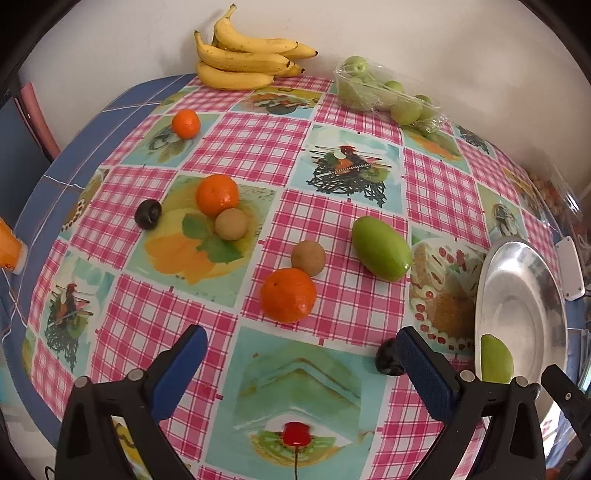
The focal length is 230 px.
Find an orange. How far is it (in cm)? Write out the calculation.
Position in the image: (288, 292)
Opposite edges: (260, 295), (316, 295)
Size in pixels = 316 − 260 = 56 px
True size ≈ 3.5 cm
Distance = focal length × true size / size in pixels = 230 × 3.5 / 56 = 14.4 cm
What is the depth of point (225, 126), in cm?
24.9
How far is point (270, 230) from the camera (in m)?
0.19
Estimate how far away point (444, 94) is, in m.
0.29
